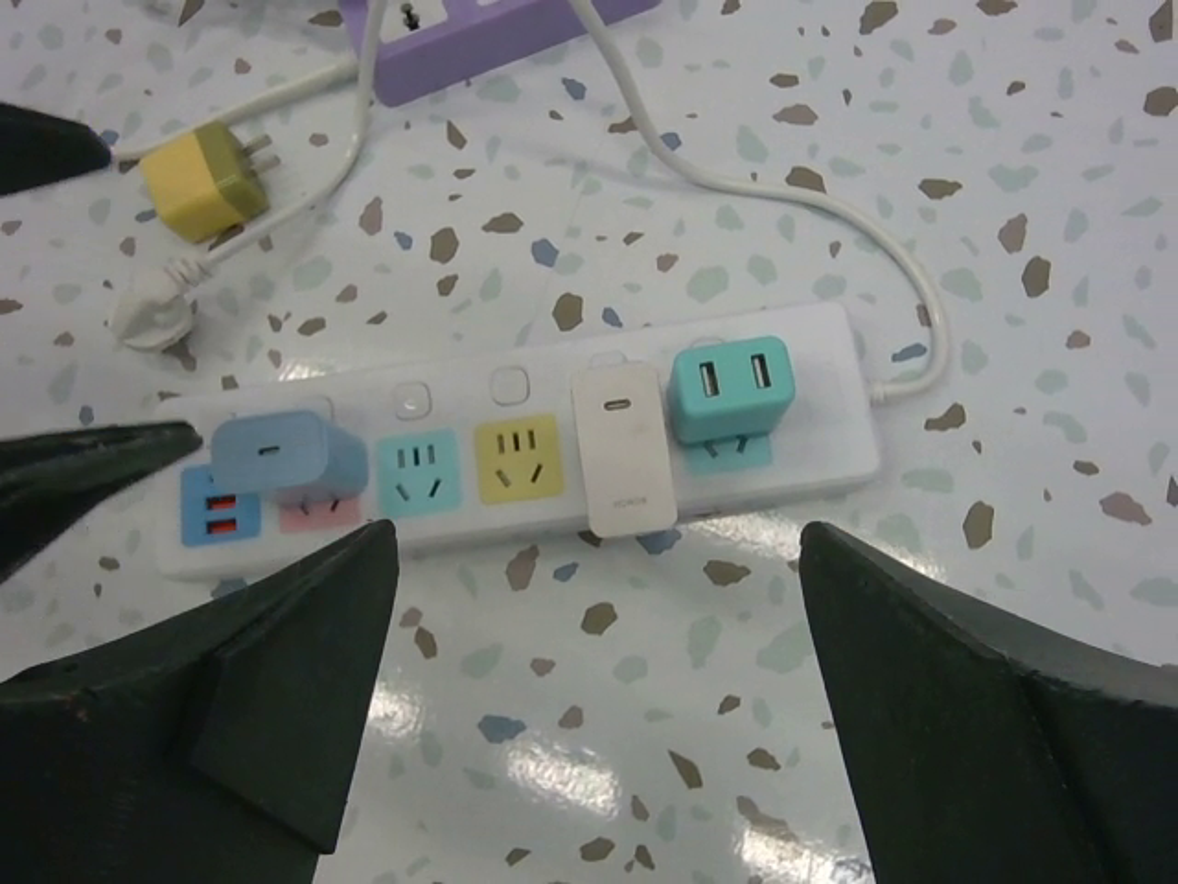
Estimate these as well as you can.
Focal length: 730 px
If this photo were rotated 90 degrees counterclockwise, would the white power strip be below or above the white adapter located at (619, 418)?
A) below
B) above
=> B
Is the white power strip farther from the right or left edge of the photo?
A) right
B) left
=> B
